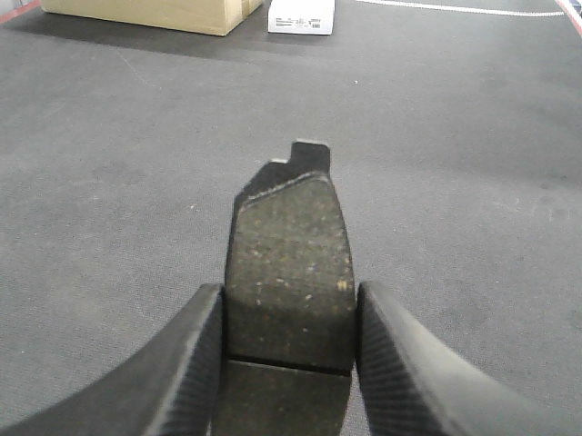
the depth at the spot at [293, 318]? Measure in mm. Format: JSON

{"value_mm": 115}

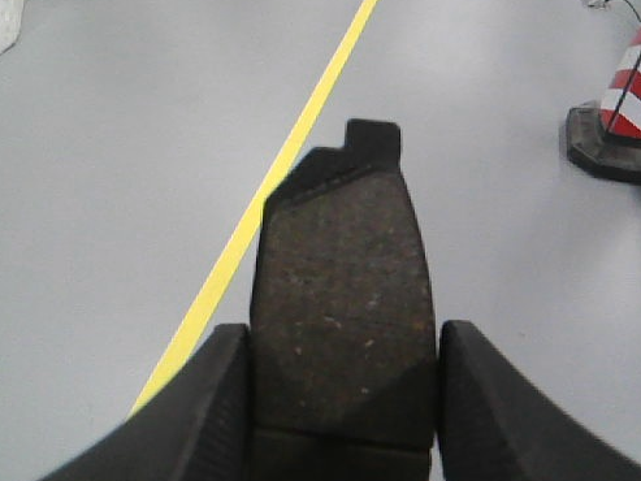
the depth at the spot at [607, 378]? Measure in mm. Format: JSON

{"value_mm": 1333}

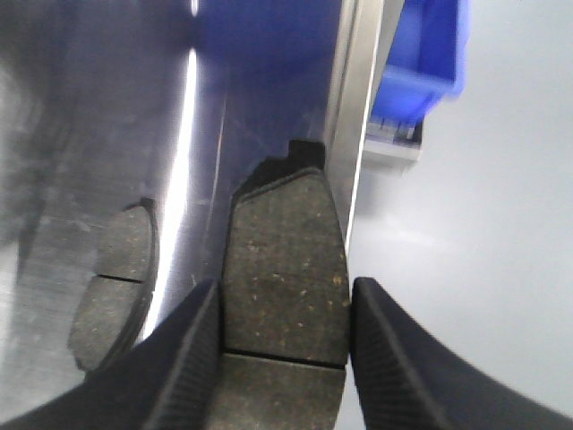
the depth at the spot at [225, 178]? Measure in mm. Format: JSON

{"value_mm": 318}

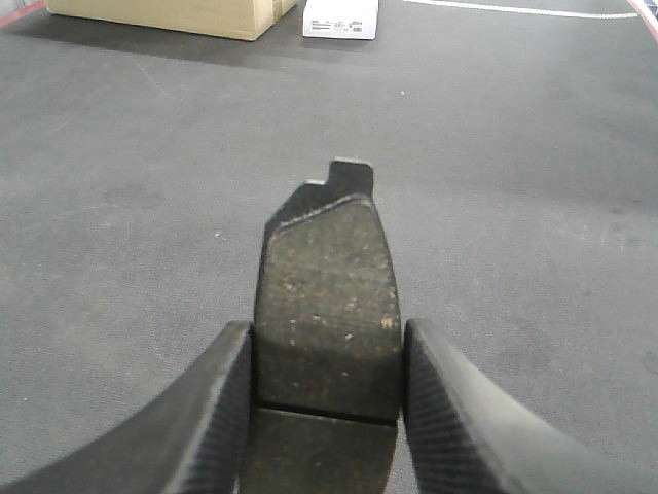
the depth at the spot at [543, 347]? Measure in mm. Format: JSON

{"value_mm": 435}

